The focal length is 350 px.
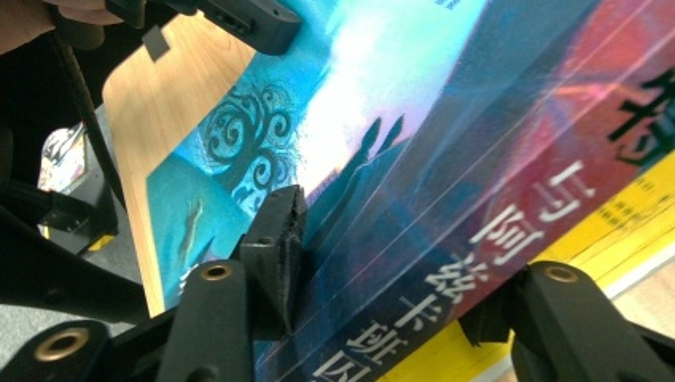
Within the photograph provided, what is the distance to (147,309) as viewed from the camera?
0.42m

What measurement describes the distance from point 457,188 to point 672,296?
0.382ft

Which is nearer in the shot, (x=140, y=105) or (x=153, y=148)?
(x=153, y=148)

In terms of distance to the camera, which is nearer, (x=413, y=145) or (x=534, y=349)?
(x=534, y=349)

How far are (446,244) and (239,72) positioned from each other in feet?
0.80

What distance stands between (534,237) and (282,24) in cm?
13.5

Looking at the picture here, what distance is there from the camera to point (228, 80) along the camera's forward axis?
26.4cm

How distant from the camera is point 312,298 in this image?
0.08 meters

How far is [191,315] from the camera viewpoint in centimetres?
5.7

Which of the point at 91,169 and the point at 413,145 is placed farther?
the point at 91,169

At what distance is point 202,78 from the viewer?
0.908 ft

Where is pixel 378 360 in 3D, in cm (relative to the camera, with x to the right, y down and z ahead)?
(0.9, 3.6, 7.3)

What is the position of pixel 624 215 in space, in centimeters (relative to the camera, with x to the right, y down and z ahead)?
(10.2, 0.9, 12.1)

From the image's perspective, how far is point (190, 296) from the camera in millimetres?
61

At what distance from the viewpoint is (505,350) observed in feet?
0.43

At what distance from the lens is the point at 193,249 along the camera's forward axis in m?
0.20

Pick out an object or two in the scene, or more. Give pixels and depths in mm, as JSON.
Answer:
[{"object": "yellow book", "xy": [612, 231], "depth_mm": 121}]

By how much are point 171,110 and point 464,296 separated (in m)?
0.28
